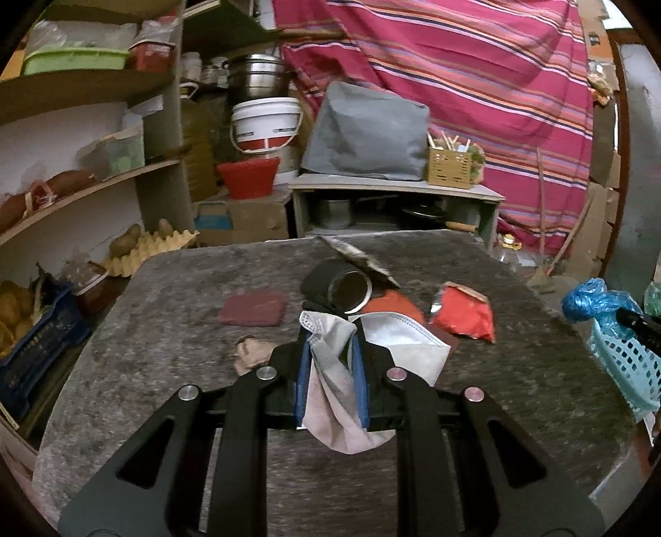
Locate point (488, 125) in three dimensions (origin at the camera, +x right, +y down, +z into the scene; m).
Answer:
(0.773, -0.678, 0.940)

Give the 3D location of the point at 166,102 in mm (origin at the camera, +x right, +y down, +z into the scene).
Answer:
(-538, -531, 584)

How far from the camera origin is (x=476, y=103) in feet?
2.950

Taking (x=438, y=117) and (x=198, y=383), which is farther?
(x=438, y=117)

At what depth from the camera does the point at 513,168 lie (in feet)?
3.373

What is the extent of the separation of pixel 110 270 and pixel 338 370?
2.742 feet

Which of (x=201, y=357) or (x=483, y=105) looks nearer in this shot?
(x=201, y=357)

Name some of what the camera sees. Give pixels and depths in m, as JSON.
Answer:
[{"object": "white mask", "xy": [407, 341], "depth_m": 0.123}, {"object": "pink striped curtain", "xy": [475, 74], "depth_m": 0.828}]

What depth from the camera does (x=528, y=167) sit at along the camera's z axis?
3.305 feet

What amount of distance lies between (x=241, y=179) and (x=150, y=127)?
0.400m

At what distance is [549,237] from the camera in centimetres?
114.0

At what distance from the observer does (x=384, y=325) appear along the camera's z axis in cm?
12.7

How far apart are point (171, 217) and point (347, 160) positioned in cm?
68.9

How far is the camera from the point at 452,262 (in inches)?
16.84

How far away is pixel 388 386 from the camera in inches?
2.83

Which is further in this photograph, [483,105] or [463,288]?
[483,105]

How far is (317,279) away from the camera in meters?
0.336

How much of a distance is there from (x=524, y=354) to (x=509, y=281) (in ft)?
0.548
